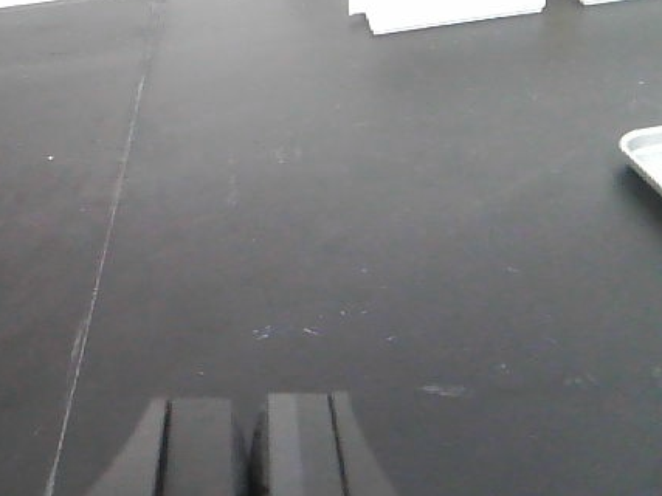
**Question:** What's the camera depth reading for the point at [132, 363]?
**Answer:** That's 0.322 m.

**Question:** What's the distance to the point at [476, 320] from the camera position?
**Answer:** That's 0.330 m.

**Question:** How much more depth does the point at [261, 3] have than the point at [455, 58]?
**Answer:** Around 0.136 m, I think.

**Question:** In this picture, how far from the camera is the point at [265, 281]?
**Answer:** It's 0.362 m away.

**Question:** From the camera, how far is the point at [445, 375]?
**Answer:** Somewhere near 0.305 m.

